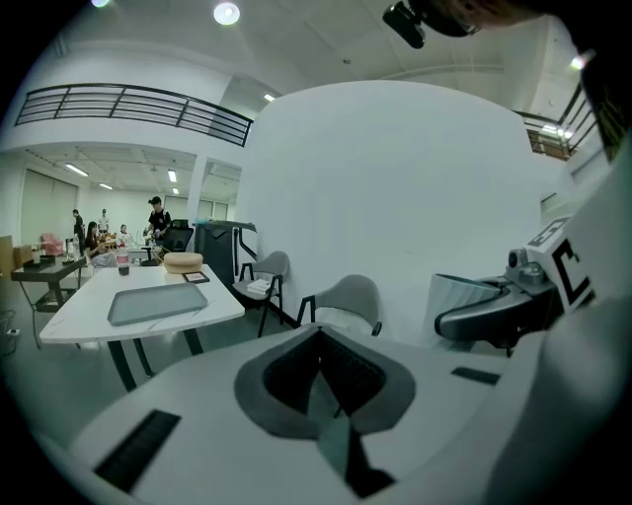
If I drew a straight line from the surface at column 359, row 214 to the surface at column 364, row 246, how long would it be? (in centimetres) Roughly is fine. roughly 24 centimeters
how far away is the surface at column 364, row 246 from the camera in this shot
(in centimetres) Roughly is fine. roughly 104 centimeters
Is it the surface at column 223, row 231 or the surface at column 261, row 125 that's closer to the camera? the surface at column 223, row 231
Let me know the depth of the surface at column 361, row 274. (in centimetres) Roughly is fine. roughly 105 centimeters
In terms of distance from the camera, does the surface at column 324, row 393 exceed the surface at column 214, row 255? no
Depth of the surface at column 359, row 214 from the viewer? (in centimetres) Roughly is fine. roughly 106 centimeters
